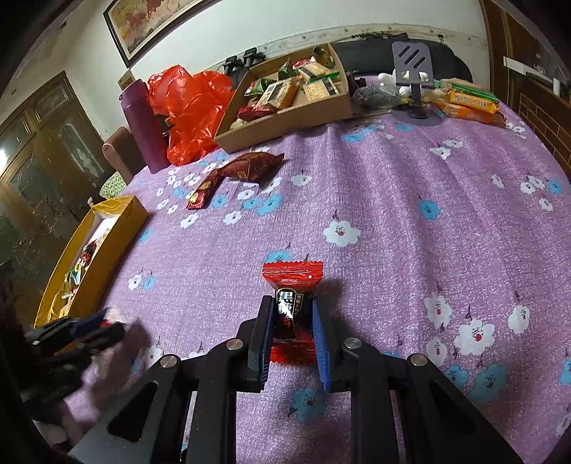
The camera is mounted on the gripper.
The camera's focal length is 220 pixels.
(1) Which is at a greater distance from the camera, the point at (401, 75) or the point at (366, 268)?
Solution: point at (401, 75)
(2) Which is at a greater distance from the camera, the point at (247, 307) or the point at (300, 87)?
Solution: point at (300, 87)
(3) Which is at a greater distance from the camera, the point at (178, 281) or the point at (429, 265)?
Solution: point at (178, 281)
